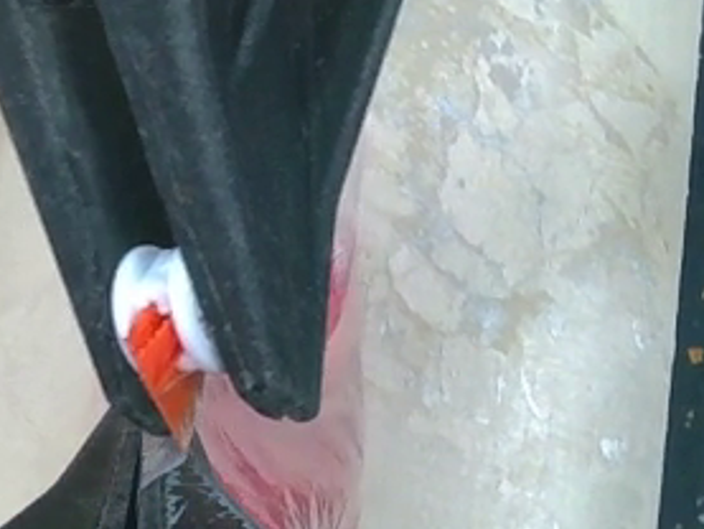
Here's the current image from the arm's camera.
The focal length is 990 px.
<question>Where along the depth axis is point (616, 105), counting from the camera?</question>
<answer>approximately 51.5 cm</answer>
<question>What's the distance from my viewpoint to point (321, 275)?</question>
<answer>approximately 12.3 cm</answer>
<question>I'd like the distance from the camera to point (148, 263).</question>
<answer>approximately 10.6 cm</answer>
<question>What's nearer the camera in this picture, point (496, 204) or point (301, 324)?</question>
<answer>point (301, 324)</answer>
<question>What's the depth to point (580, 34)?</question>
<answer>approximately 52.7 cm</answer>
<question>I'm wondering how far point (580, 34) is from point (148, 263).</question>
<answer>approximately 45.8 cm</answer>
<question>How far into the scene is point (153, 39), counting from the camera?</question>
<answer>approximately 9.6 cm</answer>
